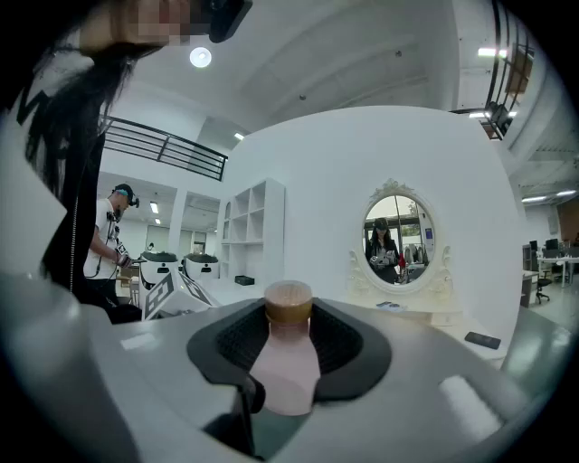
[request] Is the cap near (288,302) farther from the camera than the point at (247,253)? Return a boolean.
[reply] False
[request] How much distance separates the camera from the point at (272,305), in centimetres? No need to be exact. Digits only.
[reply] 9
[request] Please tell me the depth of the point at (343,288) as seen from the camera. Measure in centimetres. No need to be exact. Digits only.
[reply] 92
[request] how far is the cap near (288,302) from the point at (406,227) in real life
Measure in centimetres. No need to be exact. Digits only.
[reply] 95
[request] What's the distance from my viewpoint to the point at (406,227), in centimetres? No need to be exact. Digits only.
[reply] 70
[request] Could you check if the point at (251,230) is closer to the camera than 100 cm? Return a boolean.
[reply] False
